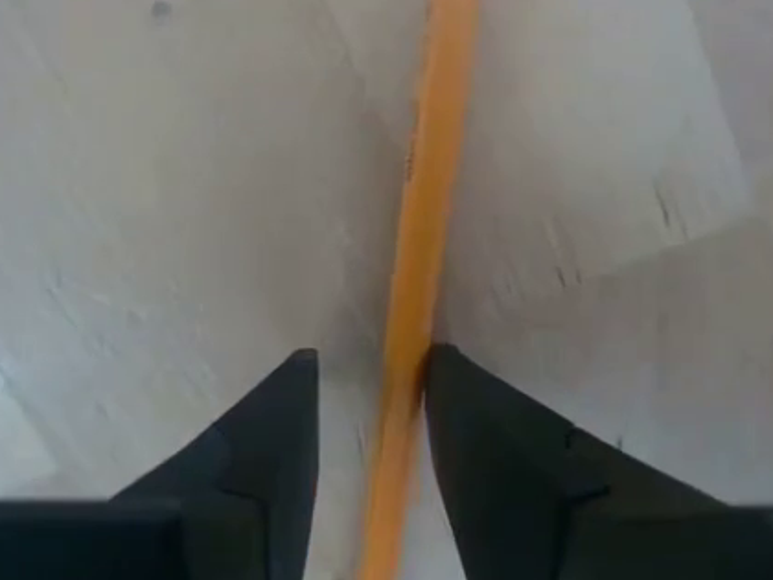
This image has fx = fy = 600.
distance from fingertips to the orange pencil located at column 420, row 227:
33mm
